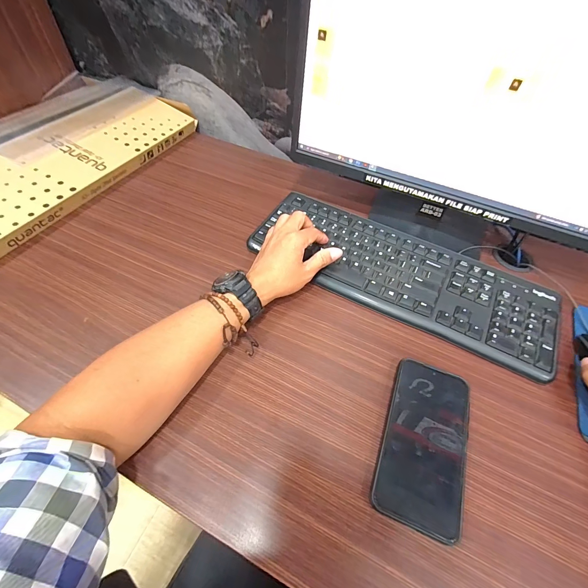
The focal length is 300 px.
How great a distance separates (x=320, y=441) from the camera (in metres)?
0.312

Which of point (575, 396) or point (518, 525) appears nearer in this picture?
point (518, 525)

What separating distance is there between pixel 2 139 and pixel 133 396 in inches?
22.71

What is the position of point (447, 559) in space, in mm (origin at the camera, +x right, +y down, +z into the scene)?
(132, 229, 258)

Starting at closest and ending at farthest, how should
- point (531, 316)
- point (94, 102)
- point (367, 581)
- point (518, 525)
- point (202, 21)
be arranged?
point (367, 581), point (518, 525), point (531, 316), point (202, 21), point (94, 102)

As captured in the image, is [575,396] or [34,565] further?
[575,396]

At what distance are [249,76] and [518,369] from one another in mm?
671

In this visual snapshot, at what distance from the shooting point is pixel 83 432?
0.245 m

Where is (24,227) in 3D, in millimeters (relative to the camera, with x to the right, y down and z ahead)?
(-411, -101, 457)

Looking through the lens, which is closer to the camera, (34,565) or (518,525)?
(34,565)

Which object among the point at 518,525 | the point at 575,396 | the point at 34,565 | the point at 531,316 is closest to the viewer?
the point at 34,565

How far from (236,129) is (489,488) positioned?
2.519ft

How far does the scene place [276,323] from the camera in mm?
396

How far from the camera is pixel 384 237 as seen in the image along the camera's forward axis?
47.3cm

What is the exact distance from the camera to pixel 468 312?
1.300 feet

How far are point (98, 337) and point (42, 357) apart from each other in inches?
2.37

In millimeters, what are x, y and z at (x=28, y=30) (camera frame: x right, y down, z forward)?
(-583, -579, 657)

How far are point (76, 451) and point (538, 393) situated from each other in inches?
18.72

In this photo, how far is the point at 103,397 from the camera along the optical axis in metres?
0.257

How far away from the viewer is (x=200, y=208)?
536 millimetres

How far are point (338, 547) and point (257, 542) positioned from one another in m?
0.071

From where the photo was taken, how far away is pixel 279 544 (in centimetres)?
26.0

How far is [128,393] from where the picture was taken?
0.873ft
